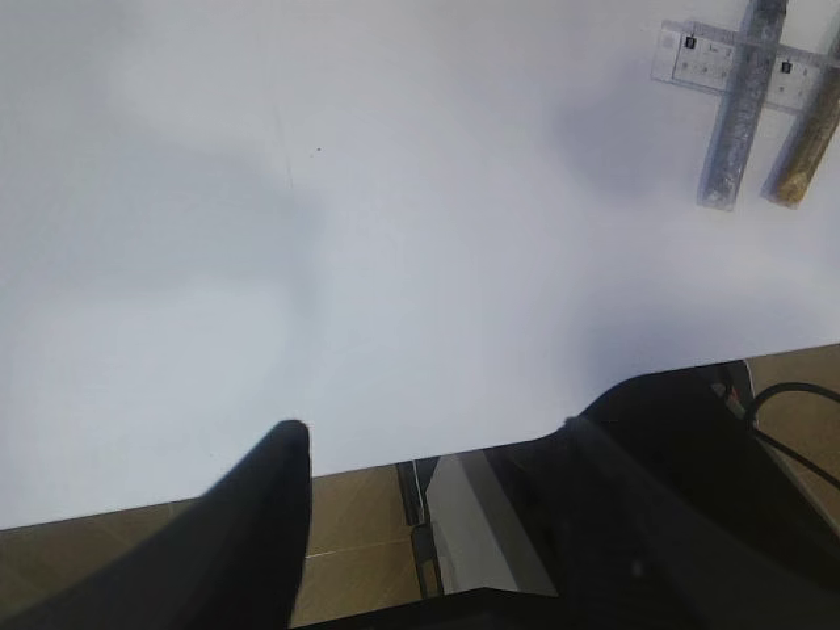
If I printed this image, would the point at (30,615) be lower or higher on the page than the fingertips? lower
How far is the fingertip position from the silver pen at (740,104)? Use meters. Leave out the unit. 0.285
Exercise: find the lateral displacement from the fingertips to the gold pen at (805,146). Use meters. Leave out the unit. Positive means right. 0.188
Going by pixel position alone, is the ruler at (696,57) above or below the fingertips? above
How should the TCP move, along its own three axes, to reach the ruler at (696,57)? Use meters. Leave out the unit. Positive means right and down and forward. [0.133, -0.067, 0.246]
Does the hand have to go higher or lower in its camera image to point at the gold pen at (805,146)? up
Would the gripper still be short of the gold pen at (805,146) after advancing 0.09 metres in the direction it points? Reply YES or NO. YES
